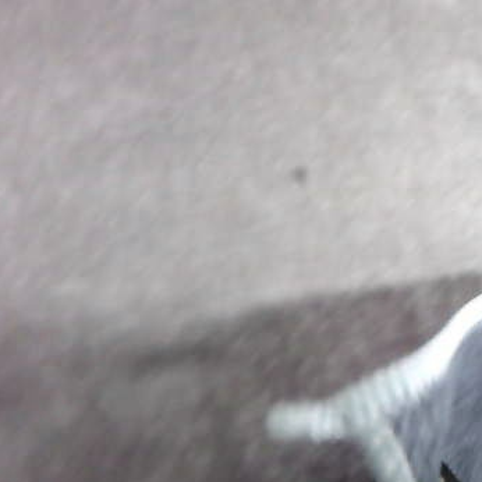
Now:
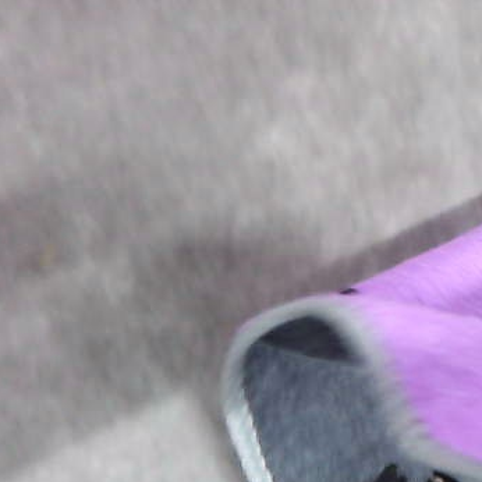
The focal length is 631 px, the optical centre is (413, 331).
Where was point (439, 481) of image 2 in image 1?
on the gripper
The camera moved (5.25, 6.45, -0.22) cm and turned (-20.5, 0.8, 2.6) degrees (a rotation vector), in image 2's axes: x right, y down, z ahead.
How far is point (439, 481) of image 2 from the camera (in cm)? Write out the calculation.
Match in image 1: it moves with the camera, so can't triangulate
Estimated depth ≈ 11.5 cm
